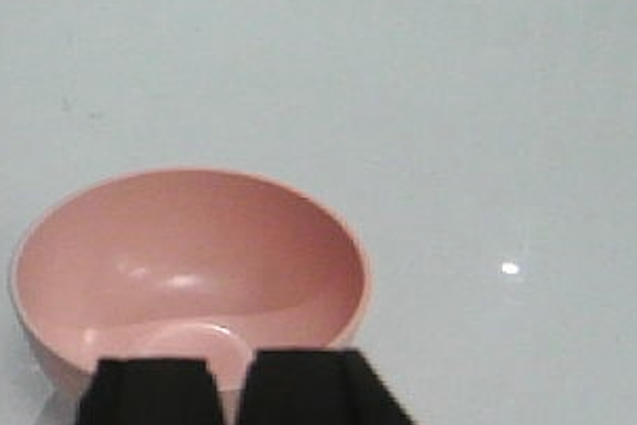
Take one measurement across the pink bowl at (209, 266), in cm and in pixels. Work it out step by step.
Actual size ≈ 13.2 cm
Opposite edges: (11, 281), (368, 286)
Size in the image = √((368 - 11)² + (286 - 281)²) = 357 px
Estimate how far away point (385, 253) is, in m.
0.491
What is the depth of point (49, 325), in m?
0.397
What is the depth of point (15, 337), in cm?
43.7
